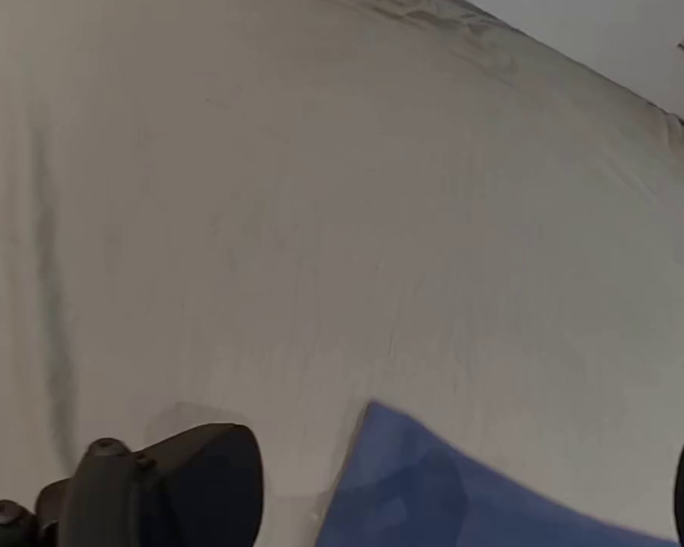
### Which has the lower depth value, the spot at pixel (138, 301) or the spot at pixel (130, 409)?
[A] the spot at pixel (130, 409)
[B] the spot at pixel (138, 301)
A

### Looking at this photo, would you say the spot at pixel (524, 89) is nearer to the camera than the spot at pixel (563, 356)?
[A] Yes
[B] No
B

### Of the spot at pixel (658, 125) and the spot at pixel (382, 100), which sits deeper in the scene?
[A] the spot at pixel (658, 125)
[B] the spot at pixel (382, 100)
A

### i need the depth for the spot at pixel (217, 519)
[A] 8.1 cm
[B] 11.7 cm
A

